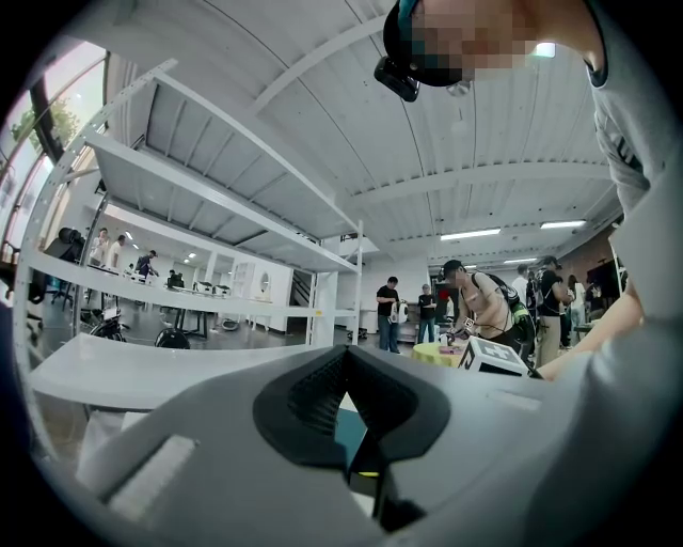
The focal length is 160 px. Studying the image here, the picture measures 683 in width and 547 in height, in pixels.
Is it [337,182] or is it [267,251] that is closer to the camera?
[267,251]

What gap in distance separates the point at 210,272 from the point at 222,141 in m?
5.983

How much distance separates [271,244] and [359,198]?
190.3 cm

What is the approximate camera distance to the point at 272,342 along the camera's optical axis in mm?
2588

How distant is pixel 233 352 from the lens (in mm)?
948

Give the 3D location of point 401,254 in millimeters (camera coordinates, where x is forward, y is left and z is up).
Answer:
(4746, -1775, 463)

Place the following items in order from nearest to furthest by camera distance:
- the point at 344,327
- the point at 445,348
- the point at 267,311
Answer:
the point at 267,311
the point at 445,348
the point at 344,327

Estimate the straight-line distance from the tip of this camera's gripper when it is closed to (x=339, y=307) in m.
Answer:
5.159

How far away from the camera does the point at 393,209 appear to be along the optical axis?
2759 millimetres

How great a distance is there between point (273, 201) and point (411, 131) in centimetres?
159.4

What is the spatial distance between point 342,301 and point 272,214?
4.108 m

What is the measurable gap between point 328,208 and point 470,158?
6.459 ft

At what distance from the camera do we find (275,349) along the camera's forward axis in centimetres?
122.8

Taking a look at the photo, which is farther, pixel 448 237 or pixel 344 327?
pixel 344 327

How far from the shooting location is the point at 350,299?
500.1 cm

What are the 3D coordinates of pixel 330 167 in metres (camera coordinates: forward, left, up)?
(1.929, 0.180, 1.371)

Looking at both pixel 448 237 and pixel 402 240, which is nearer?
pixel 448 237

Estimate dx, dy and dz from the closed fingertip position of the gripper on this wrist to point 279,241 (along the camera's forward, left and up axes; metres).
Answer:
(0.810, 0.397, 0.221)

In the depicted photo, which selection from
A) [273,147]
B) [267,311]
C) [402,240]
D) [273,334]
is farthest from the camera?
[402,240]

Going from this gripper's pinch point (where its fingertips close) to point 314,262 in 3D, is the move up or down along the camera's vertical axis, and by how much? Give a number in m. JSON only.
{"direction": "up", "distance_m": 0.117}

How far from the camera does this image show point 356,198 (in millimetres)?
2460

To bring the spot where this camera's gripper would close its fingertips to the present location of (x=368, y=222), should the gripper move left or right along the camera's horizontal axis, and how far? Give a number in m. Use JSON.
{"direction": "right", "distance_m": 0.490}

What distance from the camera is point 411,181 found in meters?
2.000

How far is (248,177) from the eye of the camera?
3.007 ft

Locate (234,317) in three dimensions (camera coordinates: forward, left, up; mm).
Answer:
(3773, 2967, -1302)

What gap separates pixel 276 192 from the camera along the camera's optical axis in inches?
42.50

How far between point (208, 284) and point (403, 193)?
232.67 inches
